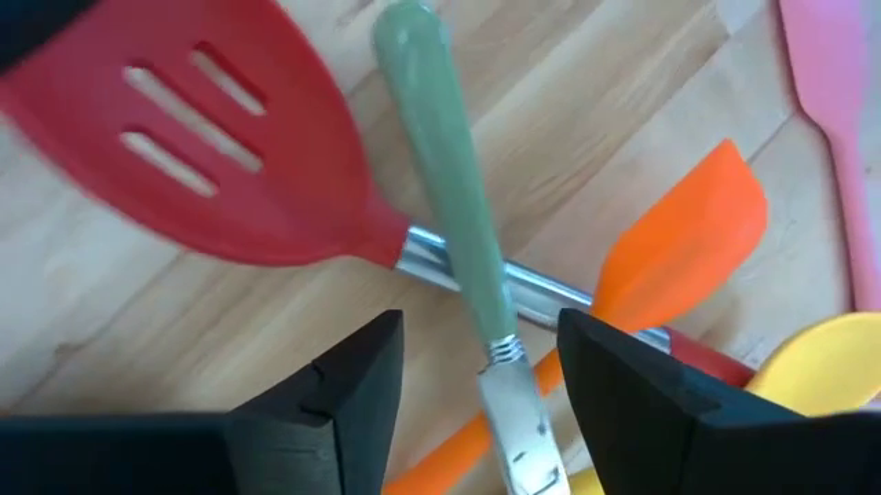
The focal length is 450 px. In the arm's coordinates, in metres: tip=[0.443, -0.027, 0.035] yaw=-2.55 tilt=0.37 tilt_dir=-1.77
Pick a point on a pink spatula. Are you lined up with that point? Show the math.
Pink spatula: pixel (823, 25)
Where the gripper would land: (437, 295)
Offset right in the picture: about 0.160 m
Offset up in the picture: about 0.103 m
Picture right, in the arm's axes = (cos(yaw), sin(yaw)) = (cos(-2.55), sin(-2.55)) = (-0.830, -0.558)
Picture up, in the arm's axes = (-sin(yaw), cos(yaw)) = (0.558, -0.830)
Move = offset right * picture right + offset up * picture up = 0.160 * (-0.830, -0.558) + 0.103 * (0.558, -0.830) = (-0.075, -0.175) m
New position = tip + move = (0.443, -0.027) + (-0.075, -0.175) = (0.368, -0.202) m
Distance to move = sqrt((-0.075)^2 + (-0.175)^2) = 0.190 m
Lined up (within 0.02 m)? 0.190 >= 0.02, so no
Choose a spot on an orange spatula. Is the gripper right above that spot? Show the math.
Orange spatula: pixel (675, 259)
Where the gripper would land: (437, 295)
Offset right in the picture: about 0.069 m
Offset up in the picture: about 0.014 m
Picture right, in the arm's axes = (cos(yaw), sin(yaw)) = (cos(-2.55), sin(-2.55)) = (-0.830, -0.558)
Picture up, in the arm's axes = (-sin(yaw), cos(yaw)) = (0.558, -0.830)
Move = offset right * picture right + offset up * picture up = 0.069 * (-0.830, -0.558) + 0.014 * (0.558, -0.830) = (-0.049, -0.050) m
New position = tip + move = (0.443, -0.027) + (-0.049, -0.050) = (0.394, -0.077) m
Distance to move = sqrt((-0.049)^2 + (-0.050)^2) = 0.070 m
Lined up (within 0.02 m)? 0.070 >= 0.02, so no
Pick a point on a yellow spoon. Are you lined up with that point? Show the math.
Yellow spoon: pixel (818, 377)
Where the gripper would land: (437, 295)
Offset right in the picture: about 0.142 m
Offset up in the picture: about -0.034 m
Picture right, in the arm's axes = (cos(yaw), sin(yaw)) = (cos(-2.55), sin(-2.55)) = (-0.830, -0.558)
Picture up, in the arm's axes = (-sin(yaw), cos(yaw)) = (0.558, -0.830)
Move = offset right * picture right + offset up * picture up = 0.142 * (-0.830, -0.558) + (-0.034) * (0.558, -0.830) = (-0.137, -0.051) m
New position = tip + move = (0.443, -0.027) + (-0.137, -0.051) = (0.306, -0.078) m
Distance to move = sqrt((-0.137)^2 + (-0.051)^2) = 0.146 m
Lined up (within 0.02 m)? 0.146 >= 0.02, so no
